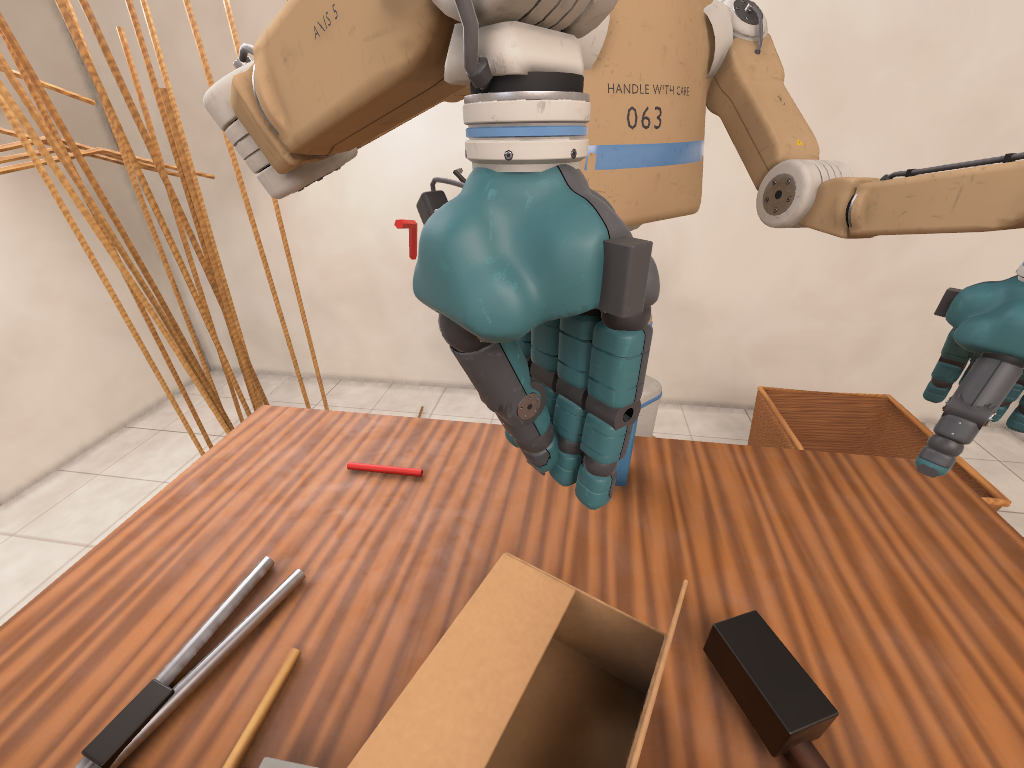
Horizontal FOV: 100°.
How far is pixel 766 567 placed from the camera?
51.7 cm

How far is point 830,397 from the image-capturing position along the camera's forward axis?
152.3 centimetres

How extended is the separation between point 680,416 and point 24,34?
298.5 cm

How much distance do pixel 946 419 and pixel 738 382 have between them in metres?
1.654

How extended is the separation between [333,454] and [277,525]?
14.9 cm

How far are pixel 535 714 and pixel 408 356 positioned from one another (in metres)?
1.959

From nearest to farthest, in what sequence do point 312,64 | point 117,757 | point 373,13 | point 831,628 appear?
1. point 373,13
2. point 312,64
3. point 117,757
4. point 831,628

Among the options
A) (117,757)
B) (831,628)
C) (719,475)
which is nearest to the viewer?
(117,757)

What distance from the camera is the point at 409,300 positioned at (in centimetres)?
204.9

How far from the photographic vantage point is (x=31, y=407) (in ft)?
5.415

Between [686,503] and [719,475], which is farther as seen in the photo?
[719,475]

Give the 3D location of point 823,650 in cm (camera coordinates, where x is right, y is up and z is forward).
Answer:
(31.7, -27.2, 43.4)

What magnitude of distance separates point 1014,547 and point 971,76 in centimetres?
165.6

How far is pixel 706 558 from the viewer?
1.733 feet

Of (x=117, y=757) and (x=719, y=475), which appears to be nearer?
(x=117, y=757)

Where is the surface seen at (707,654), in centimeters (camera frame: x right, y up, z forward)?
(19.1, -26.4, 41.6)

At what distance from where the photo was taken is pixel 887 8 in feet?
4.281

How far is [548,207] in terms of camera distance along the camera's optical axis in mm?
188

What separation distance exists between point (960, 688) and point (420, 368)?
81.86 inches

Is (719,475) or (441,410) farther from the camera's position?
(441,410)

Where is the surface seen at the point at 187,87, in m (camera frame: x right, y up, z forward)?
(-1.309, 1.196, 1.720)

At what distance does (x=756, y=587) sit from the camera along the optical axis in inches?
19.47

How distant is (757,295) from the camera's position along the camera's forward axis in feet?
5.879
